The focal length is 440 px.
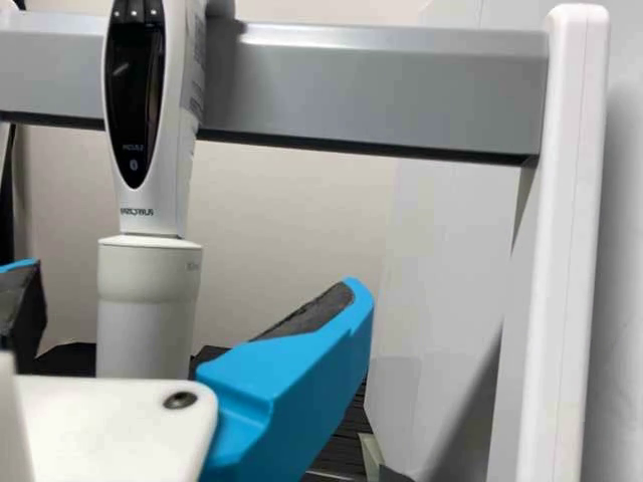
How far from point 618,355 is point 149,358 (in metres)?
0.181

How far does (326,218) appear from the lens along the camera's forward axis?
0.840 meters

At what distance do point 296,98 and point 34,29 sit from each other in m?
0.128

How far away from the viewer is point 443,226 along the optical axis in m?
0.332

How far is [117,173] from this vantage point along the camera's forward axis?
0.162 metres

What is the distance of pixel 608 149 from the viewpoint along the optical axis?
0.190 metres

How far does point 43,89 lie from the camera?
19.7 centimetres

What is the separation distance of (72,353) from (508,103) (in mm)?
978

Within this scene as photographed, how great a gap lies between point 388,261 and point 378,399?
14.2 centimetres

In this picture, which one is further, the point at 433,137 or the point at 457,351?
the point at 457,351

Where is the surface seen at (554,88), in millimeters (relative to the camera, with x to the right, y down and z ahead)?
(86, -56, 163)

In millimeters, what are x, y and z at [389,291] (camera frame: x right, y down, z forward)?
(70, 51, 448)

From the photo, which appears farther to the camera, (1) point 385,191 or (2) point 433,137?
(1) point 385,191

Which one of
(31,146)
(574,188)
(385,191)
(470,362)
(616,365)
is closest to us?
(574,188)

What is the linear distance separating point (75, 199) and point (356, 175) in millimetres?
580

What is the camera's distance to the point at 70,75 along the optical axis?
195 millimetres

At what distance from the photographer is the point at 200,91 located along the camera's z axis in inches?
7.09

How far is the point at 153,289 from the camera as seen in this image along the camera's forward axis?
0.155 m

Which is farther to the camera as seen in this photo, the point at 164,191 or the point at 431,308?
the point at 431,308

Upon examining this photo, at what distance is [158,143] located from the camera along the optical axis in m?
0.160

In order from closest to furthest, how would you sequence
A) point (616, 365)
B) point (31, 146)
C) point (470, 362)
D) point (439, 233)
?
point (616, 365) < point (470, 362) < point (439, 233) < point (31, 146)

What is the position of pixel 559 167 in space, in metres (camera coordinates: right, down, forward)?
(0.085, -0.027, 0.158)

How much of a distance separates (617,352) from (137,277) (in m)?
0.186
